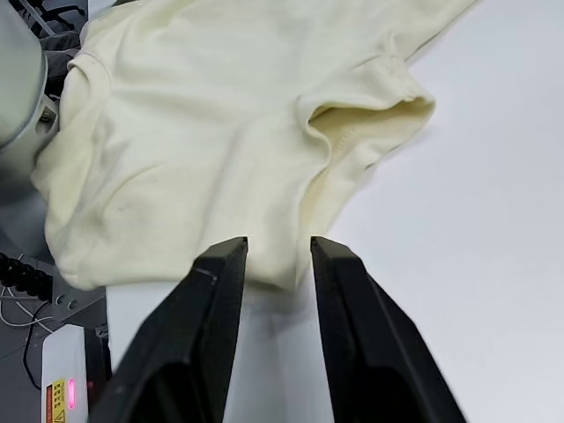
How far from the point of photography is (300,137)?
15.2 centimetres

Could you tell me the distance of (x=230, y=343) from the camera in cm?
7.9

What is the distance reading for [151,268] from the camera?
14.3 cm

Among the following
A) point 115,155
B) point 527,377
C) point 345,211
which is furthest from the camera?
point 115,155

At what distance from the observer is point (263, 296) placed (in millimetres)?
125

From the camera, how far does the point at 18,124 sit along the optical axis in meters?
0.161

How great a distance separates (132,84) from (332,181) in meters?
0.187

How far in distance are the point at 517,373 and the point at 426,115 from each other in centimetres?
12.4

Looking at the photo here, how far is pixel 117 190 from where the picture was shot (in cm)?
16.3

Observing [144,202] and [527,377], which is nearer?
[527,377]

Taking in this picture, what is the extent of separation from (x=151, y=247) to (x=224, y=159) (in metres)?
0.064

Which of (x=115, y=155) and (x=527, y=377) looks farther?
(x=115, y=155)

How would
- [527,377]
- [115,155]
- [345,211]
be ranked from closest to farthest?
[527,377] < [345,211] < [115,155]

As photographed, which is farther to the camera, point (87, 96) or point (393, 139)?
point (87, 96)

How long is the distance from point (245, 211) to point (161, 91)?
0.463 feet

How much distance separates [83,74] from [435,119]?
252 millimetres

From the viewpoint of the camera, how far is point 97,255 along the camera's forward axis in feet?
0.517

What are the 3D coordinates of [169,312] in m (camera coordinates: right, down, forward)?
(-0.026, 0.019, 0.061)

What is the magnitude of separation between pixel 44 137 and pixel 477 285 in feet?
0.873

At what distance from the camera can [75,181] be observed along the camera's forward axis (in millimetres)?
186

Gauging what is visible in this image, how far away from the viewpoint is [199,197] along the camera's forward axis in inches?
6.00

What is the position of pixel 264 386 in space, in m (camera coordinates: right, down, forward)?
(-0.007, 0.065, 0.110)

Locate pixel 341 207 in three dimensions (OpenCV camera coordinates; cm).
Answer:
(3.0, -1.1, 13.6)
